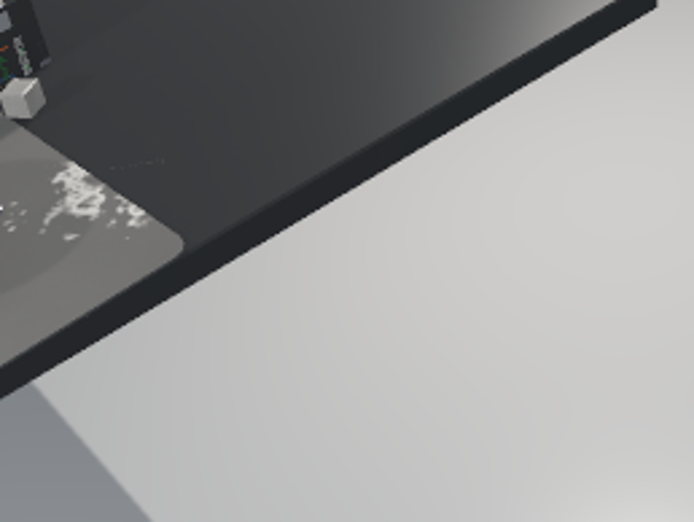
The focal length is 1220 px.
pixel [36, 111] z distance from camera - 96.7cm
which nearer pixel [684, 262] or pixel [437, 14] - pixel [437, 14]
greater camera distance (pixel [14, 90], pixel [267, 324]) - pixel [267, 324]
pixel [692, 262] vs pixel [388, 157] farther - pixel [692, 262]
